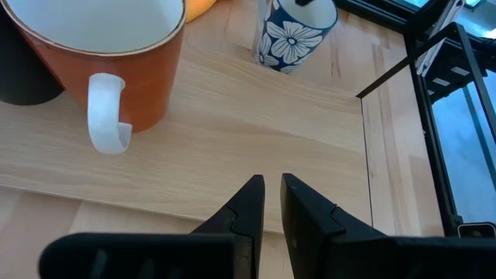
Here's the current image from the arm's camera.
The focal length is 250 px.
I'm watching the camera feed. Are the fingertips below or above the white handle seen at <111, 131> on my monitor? below
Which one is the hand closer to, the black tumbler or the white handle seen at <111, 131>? the white handle
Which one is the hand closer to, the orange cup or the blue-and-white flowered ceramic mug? the orange cup
